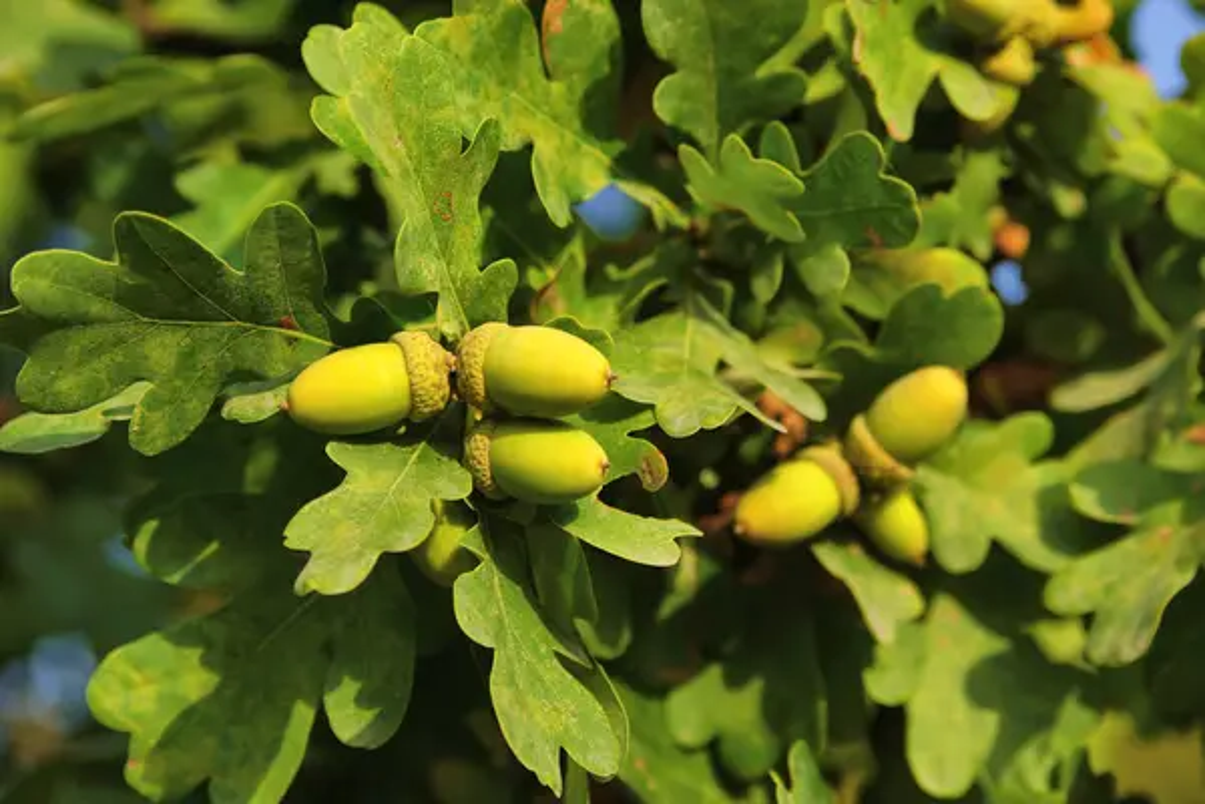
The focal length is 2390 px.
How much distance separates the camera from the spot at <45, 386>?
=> about 0.377 m
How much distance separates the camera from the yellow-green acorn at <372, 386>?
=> about 0.370 m
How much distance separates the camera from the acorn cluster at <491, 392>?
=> about 0.374 m
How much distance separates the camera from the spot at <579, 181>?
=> about 0.419 m
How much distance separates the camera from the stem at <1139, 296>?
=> about 0.486 m
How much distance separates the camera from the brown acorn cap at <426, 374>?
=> about 0.375 m
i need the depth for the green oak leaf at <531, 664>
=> about 0.370 m
